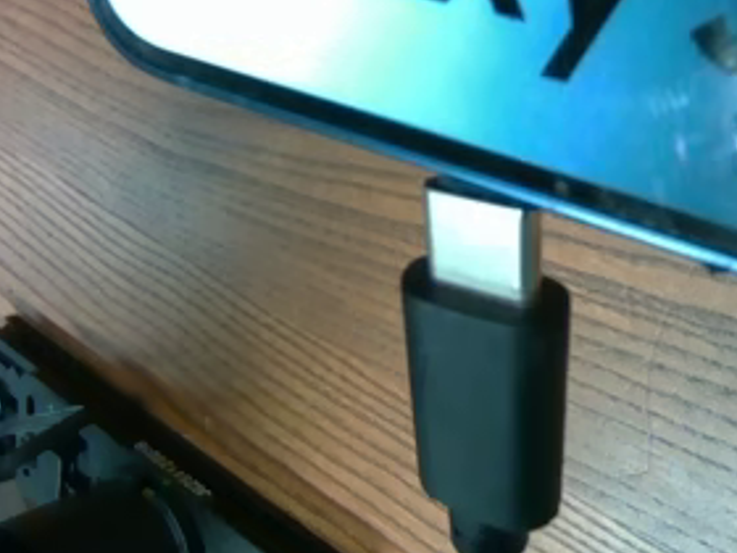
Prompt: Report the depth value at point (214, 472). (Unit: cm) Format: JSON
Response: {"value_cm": 39}

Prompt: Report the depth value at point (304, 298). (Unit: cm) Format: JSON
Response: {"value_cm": 34}

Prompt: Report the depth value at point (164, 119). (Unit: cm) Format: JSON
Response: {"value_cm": 38}

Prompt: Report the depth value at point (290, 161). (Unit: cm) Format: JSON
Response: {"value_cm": 33}

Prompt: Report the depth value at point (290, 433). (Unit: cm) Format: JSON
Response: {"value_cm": 36}

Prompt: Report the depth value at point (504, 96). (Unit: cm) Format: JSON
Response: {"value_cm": 5}

